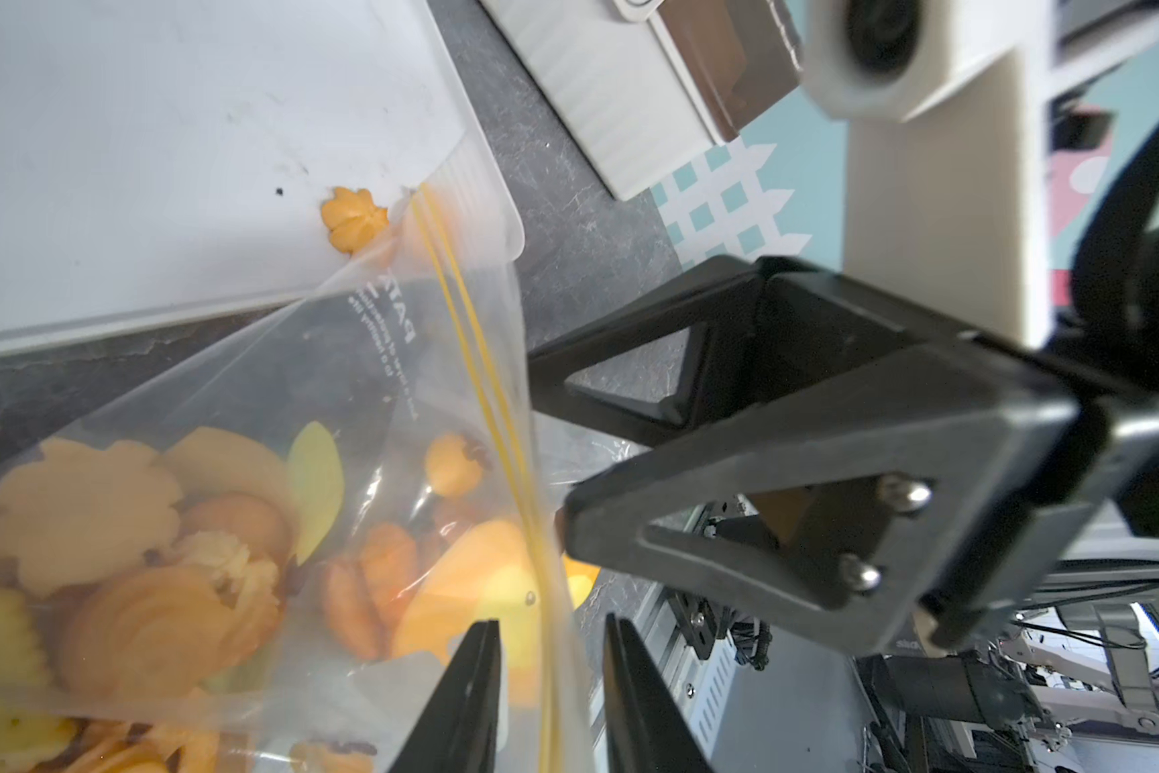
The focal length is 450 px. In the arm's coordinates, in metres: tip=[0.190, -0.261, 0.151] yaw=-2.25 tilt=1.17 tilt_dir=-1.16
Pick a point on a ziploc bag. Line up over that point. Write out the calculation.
Ziploc bag: pixel (195, 599)
Where the gripper would land: (299, 647)
Offset right in the picture ≈ -0.043 m
Offset up in the picture ≈ 0.013 m
Picture right, in the arm's axes = (cos(yaw), sin(yaw)) = (cos(-2.25), sin(-2.25)) = (-0.628, -0.778)
Picture up, in the arm's axes = (-sin(yaw), cos(yaw)) = (0.778, -0.628)
Move = offset right × picture right + offset up × picture up = -0.043 × (-0.628, -0.778) + 0.013 × (0.778, -0.628) = (0.037, 0.025) m
New position = tip + move = (0.190, -0.261) + (0.037, 0.025) = (0.227, -0.236) m
Distance to move = √(0.037² + 0.025²) = 0.045 m
Lined up already (within 0.02 m)? 0.045 ≥ 0.02, so no
